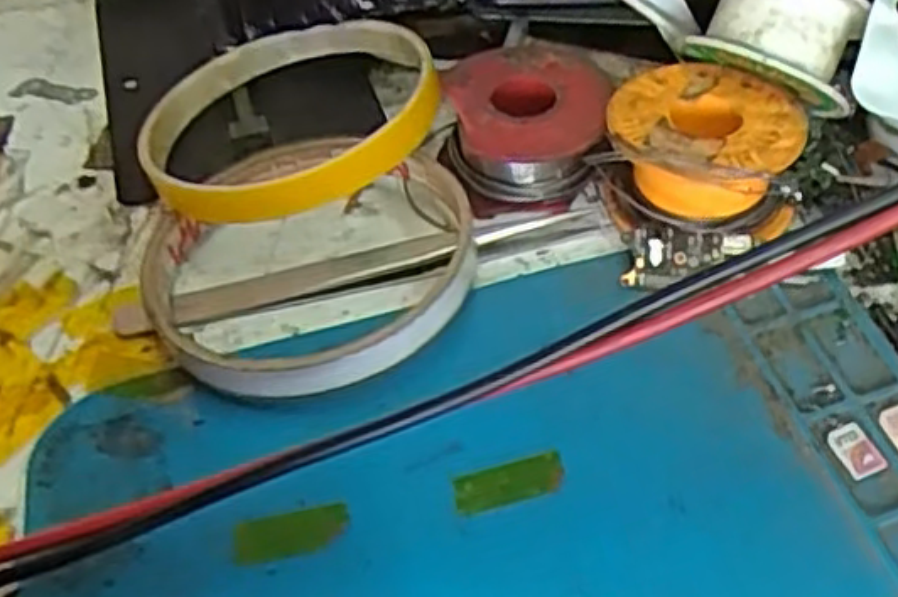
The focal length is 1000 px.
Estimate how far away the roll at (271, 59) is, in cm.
28.0
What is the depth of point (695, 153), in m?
0.26
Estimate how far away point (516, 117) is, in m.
0.28
